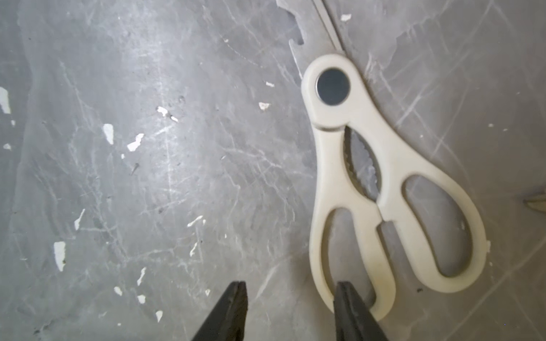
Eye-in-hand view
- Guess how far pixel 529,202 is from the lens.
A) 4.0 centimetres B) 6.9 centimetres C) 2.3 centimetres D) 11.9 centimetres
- D) 11.9 centimetres
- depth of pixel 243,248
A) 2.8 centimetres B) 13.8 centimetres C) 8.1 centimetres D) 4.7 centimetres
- B) 13.8 centimetres
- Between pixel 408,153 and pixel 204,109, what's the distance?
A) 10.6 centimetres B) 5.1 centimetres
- A) 10.6 centimetres
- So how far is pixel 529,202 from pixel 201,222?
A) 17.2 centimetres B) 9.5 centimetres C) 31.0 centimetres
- A) 17.2 centimetres
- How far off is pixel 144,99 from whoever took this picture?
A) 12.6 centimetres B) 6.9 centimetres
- A) 12.6 centimetres
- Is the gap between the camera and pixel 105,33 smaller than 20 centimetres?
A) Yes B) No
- A) Yes
